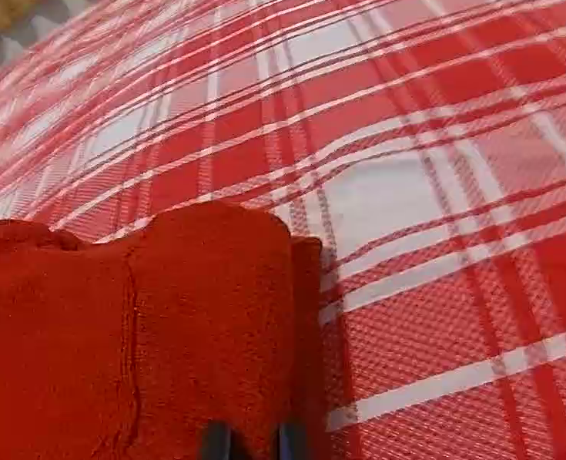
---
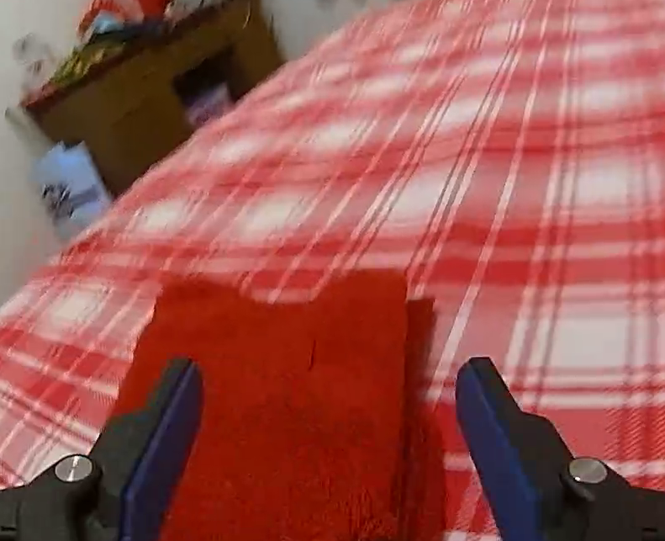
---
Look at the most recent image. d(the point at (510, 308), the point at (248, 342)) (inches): 6.2
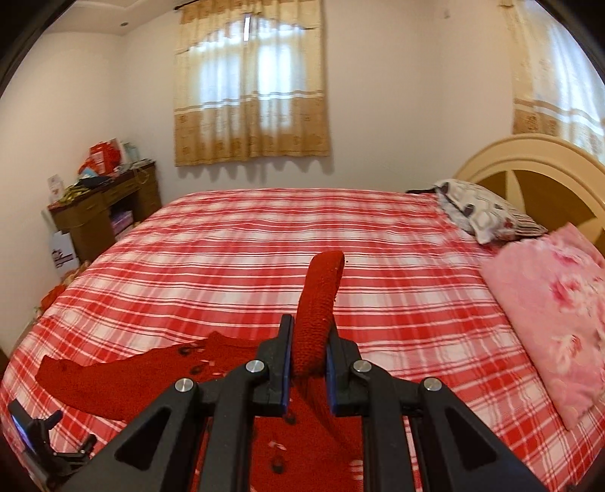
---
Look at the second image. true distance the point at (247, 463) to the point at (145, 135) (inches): 71.3
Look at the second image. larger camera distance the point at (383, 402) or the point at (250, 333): point at (250, 333)
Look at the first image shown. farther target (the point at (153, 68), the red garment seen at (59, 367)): point at (153, 68)
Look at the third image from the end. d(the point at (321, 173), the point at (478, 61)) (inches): 4.3
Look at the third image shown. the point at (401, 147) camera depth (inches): 70.4
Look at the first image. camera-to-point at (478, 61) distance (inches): 8.8
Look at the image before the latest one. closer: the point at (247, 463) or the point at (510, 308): point at (247, 463)
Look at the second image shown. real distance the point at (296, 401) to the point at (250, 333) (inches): 2.8
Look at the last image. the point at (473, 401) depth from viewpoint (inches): 10.4
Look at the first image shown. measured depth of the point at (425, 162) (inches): 7.5
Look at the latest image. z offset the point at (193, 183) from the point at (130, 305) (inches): 64.3
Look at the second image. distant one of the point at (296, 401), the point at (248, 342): point at (248, 342)
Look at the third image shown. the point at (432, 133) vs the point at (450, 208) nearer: point at (450, 208)
